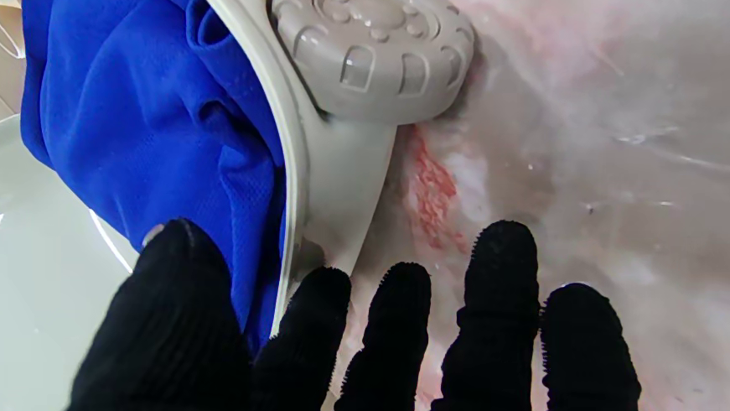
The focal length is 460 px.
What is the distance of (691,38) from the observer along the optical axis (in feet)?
0.369

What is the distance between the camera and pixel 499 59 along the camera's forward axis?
14.6cm

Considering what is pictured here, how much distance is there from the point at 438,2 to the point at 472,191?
0.065m

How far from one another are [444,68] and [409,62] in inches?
0.44

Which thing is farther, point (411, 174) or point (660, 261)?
point (411, 174)

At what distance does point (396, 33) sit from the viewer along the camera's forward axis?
0.419 feet

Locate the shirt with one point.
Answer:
(143, 118)

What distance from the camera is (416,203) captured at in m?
0.198

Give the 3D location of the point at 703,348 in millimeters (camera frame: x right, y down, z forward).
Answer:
(94, 41, 137)

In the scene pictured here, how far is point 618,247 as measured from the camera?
144 millimetres

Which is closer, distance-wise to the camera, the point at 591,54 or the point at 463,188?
the point at 591,54

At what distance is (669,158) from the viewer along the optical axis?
4.92 inches

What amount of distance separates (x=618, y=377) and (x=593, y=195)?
55mm

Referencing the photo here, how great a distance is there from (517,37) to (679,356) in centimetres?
10.5

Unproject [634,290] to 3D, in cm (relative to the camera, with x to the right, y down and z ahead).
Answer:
(8.0, 2.6, 14.6)

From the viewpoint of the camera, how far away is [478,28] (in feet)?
0.480

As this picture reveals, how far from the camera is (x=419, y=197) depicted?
195 mm

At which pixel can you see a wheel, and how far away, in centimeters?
[374,40], 12.2 centimeters
